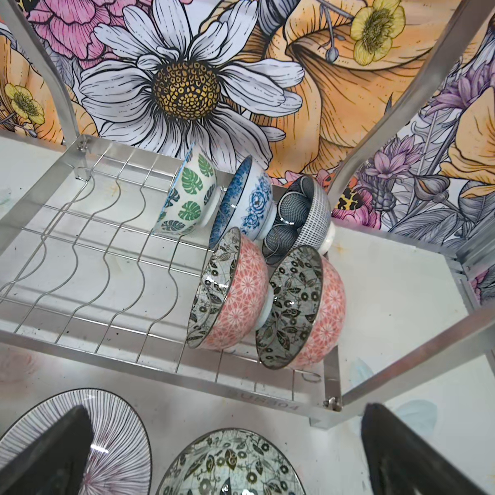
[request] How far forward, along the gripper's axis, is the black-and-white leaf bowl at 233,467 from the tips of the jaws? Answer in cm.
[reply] 7.3cm
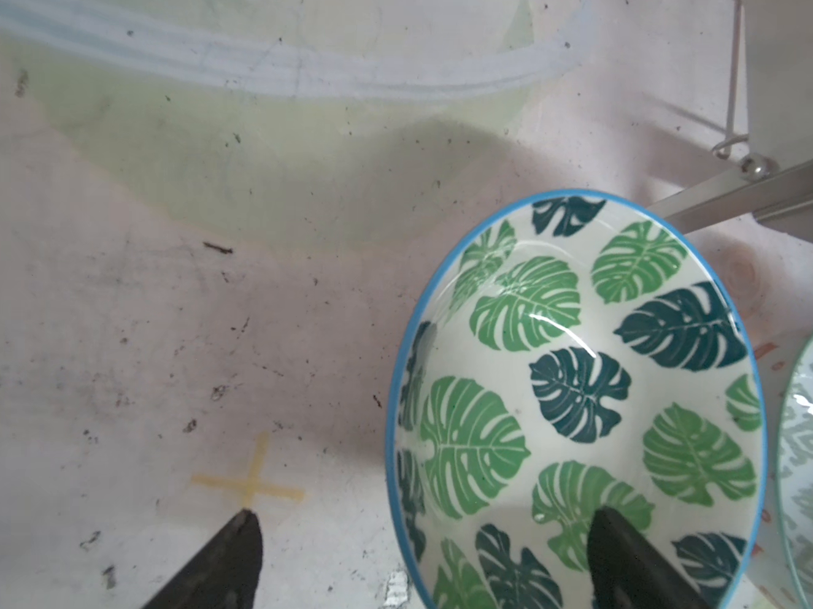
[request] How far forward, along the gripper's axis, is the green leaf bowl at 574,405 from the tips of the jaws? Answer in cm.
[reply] 6.5cm
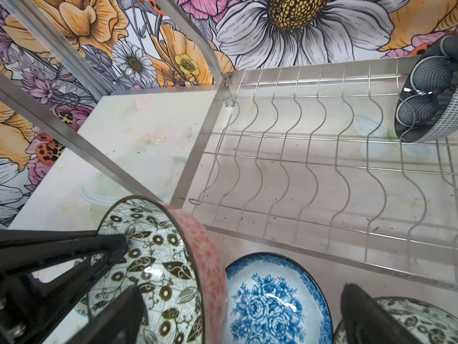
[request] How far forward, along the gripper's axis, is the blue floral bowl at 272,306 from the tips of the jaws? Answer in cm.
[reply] 9.0cm
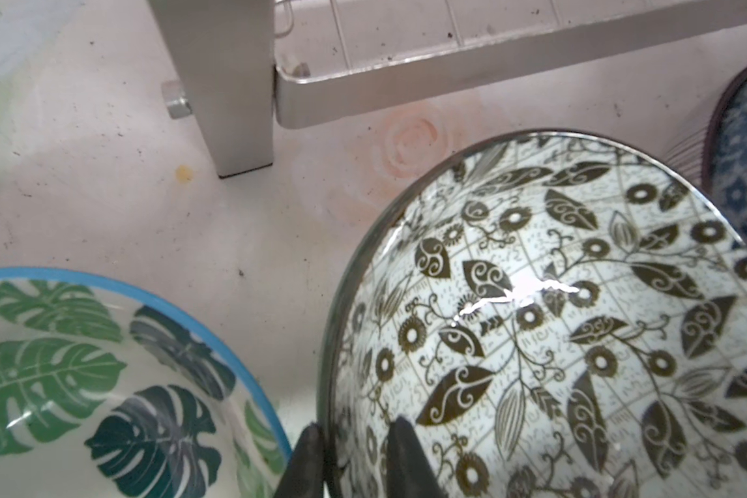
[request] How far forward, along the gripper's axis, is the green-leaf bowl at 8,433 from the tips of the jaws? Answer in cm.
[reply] 2.3cm
